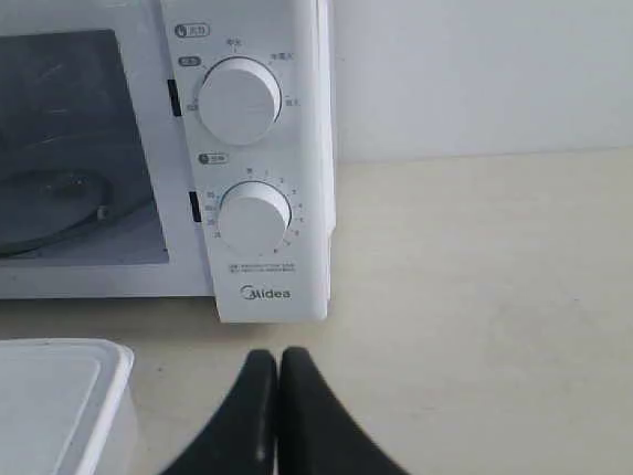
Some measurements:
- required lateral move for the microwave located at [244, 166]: left
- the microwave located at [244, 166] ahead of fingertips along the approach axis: 9 in
